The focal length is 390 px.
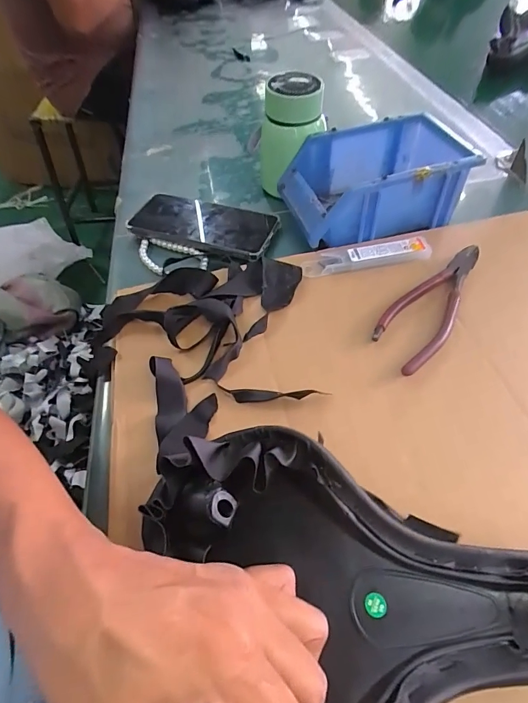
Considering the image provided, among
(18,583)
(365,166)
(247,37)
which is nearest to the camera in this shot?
(18,583)

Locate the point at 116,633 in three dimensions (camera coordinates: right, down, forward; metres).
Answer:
(-0.050, 0.095, 0.132)

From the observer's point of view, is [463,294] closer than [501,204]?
Yes

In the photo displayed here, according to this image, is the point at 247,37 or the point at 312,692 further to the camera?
the point at 247,37

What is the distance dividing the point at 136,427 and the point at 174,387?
41mm

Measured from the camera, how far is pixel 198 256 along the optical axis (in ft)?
1.39

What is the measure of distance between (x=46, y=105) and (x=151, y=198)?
4.120 ft

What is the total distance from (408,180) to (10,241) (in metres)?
1.59

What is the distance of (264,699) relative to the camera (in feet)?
0.43

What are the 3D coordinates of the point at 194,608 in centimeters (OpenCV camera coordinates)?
(-2.5, 9.3, 14.3)

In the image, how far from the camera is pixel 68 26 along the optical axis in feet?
3.85

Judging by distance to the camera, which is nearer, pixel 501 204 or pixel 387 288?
pixel 387 288

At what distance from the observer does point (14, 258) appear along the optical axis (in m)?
1.38

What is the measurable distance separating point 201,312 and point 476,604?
0.28 metres

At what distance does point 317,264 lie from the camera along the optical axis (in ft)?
1.29

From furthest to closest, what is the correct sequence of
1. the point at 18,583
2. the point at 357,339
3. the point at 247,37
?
the point at 247,37 > the point at 357,339 > the point at 18,583

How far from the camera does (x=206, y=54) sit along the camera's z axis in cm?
102.3

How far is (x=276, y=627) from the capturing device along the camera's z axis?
0.16m

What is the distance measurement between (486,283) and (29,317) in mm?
1228

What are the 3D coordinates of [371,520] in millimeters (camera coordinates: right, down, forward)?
(56, 88, 206)

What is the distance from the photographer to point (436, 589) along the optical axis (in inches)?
7.60

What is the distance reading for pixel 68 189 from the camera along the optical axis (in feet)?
6.79

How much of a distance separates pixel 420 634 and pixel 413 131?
1.619 ft
